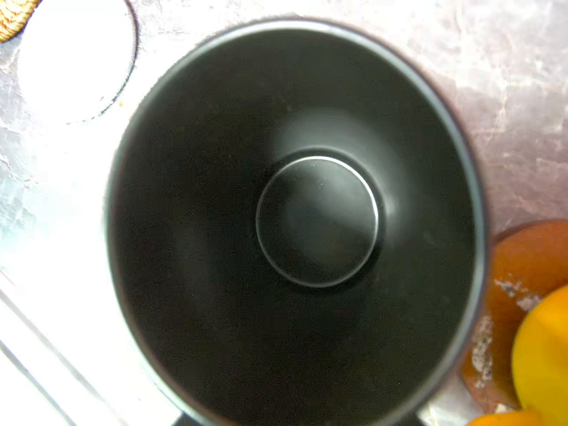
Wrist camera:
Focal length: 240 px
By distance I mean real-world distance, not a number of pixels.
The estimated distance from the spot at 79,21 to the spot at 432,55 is 25.6 cm.
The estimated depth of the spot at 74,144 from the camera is 19.2 cm.
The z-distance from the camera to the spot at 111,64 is 17.9 cm.
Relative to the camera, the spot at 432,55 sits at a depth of 13.5 cm.
